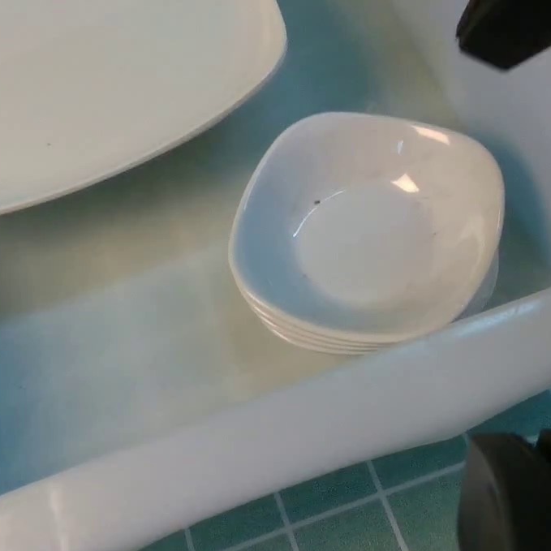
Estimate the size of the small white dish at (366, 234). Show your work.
Physical size ≈ 12.7 cm
Edge pixels: (241, 204), (494, 254)
Apparent size = sqrt((494 - 241)^2 + (254 - 204)^2) = 258 px
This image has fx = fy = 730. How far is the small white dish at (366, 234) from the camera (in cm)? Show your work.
Distance = focal length * physical size / apparent size = 730 * 12.7 / 258 = 35.9 cm
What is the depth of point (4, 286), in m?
0.45
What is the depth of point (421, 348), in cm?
23.1
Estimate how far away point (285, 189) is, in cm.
39.2
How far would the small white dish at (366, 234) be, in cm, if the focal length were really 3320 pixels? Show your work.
Distance = focal length * physical size / apparent size = 3320 * 12.7 / 258 = 163.4 cm
